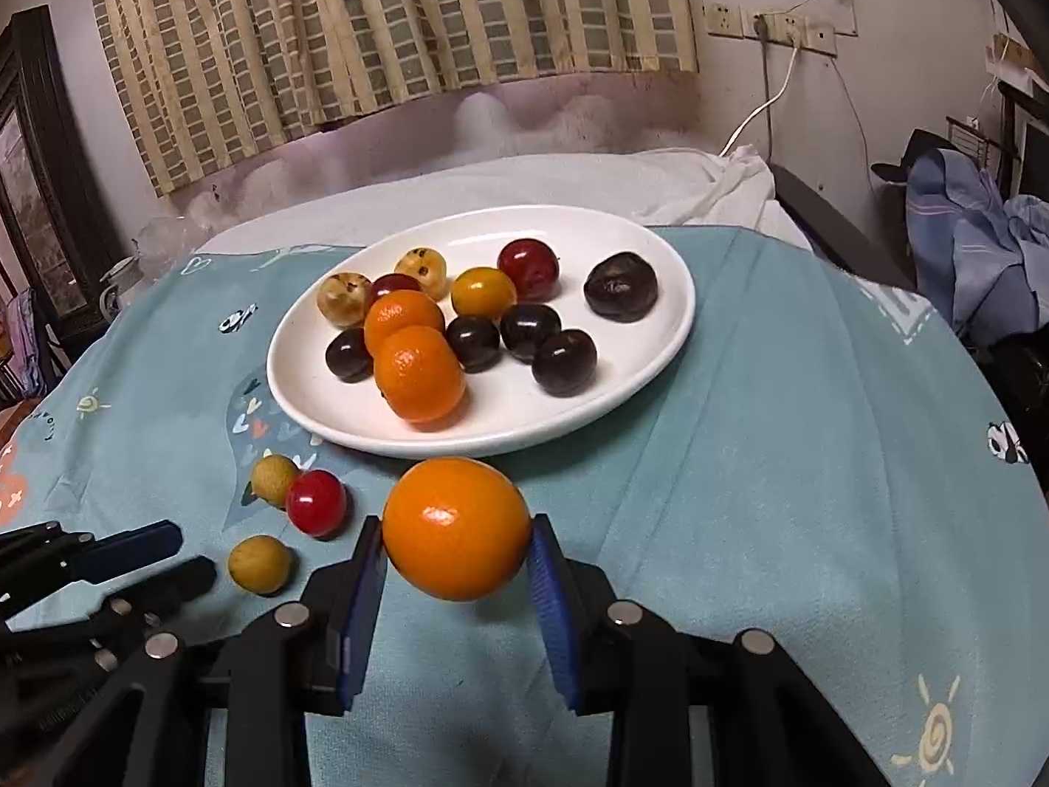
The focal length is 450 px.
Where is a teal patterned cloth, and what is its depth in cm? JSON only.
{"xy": [824, 479], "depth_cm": 13.2}
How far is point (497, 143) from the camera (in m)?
0.922
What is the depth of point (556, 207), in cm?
32.2
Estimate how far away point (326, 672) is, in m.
0.067
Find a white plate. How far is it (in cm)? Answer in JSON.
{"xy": [508, 413], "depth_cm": 21.9}
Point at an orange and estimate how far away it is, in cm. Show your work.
Position in the image: (455, 519)
Endpoints: (389, 495), (522, 561)
Apparent size = √((522 − 389)² + (561 − 495)²) = 148 px
Actual size ≈ 3.8 cm
Depth = focal length × actual size ÷ apparent size = 450 × 3.8 ÷ 148 = 11.6 cm
